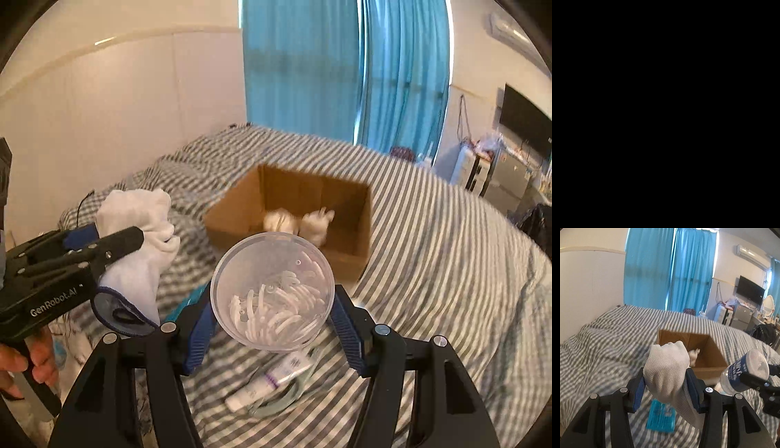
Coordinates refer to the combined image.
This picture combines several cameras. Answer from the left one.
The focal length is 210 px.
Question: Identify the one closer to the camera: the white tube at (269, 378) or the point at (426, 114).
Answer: the white tube at (269, 378)

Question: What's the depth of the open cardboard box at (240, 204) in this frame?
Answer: 35.0 centimetres

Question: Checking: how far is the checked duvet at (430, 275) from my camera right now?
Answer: 28.0 centimetres

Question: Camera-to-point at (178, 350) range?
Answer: 6.4 centimetres

